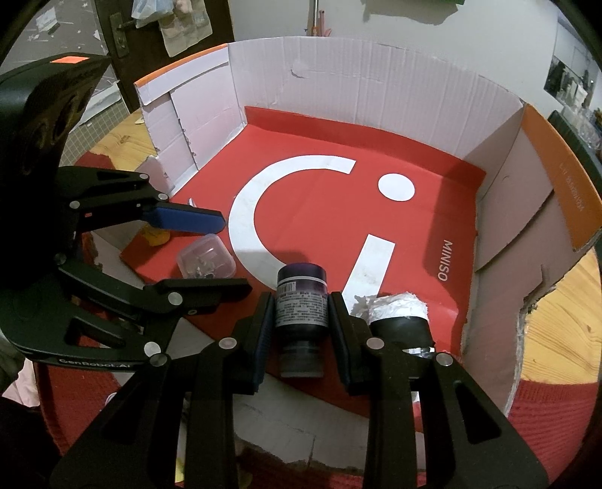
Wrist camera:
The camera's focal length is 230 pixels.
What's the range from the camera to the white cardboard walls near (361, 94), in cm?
16.7

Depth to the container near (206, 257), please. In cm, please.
14.2

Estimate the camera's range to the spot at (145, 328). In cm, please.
7.7

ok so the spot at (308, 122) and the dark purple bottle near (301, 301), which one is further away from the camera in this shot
spot at (308, 122)

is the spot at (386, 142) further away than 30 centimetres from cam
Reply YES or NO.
NO

